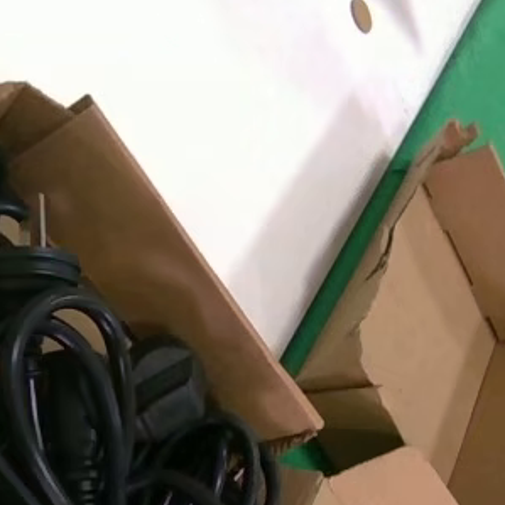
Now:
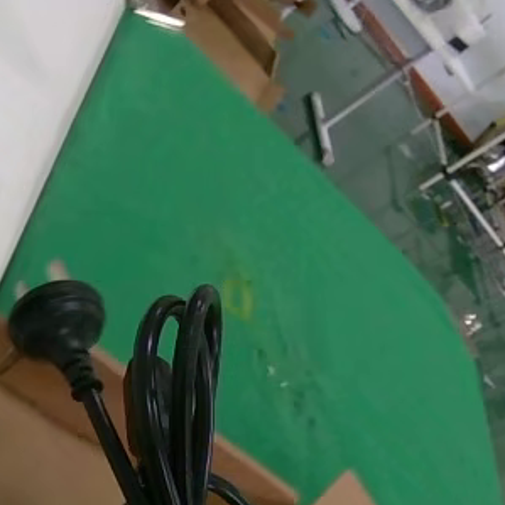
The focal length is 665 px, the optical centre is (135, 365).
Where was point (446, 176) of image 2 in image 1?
out of view
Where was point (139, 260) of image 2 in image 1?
[488, 141]
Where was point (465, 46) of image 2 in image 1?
out of view
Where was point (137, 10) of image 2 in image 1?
out of view
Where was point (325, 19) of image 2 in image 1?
out of view
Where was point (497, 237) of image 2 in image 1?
out of view
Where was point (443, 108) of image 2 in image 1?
out of view
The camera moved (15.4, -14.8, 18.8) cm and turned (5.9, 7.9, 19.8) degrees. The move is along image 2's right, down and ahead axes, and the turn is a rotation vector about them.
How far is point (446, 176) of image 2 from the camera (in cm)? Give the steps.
Same point in image 1: out of view, so can't triangulate
Depth by eye: about 420.5 cm
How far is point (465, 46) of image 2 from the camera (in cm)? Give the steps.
Same point in image 1: out of view, so can't triangulate
Depth by eye: about 273.8 cm
